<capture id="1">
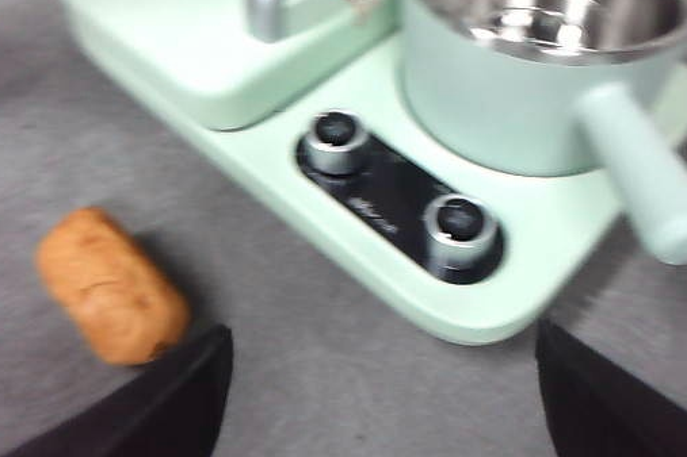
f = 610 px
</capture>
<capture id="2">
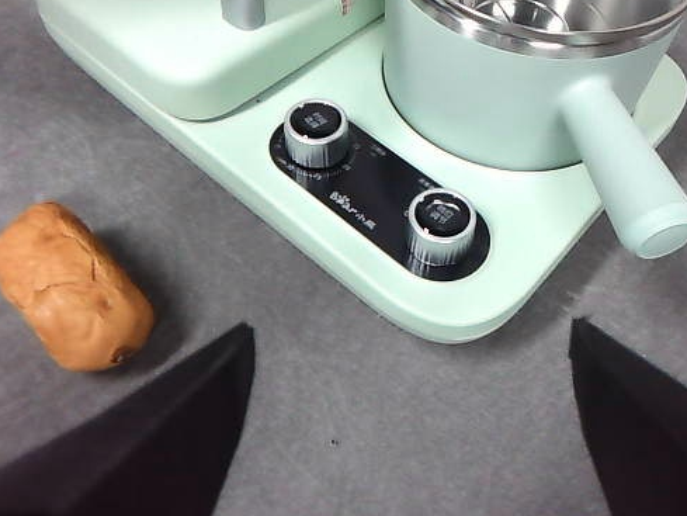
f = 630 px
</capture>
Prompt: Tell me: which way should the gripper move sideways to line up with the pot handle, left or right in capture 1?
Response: Right

